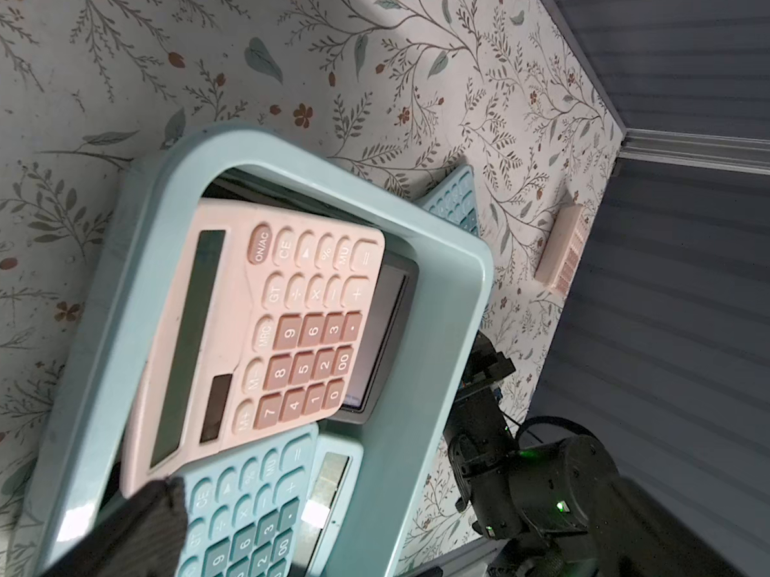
Query: State the lateral offset of the pink calculator with respect to the gripper tips.
Result: 6.4 cm to the left
Query: How far is the pink calculator in front of your fingers, counting only the direction they point?
Result: 10.8 cm
